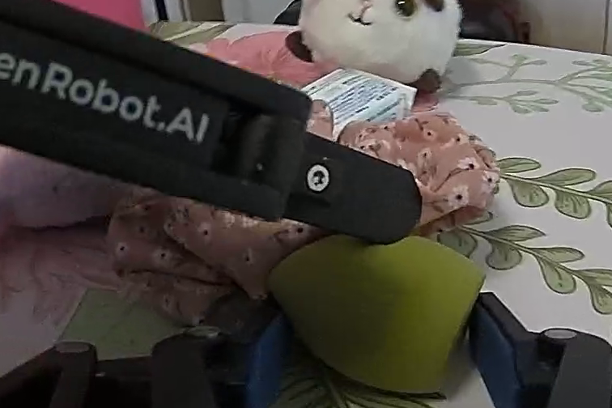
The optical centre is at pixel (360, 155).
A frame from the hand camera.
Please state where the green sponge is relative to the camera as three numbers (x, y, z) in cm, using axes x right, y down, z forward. 0.1, 3.0, 12.8
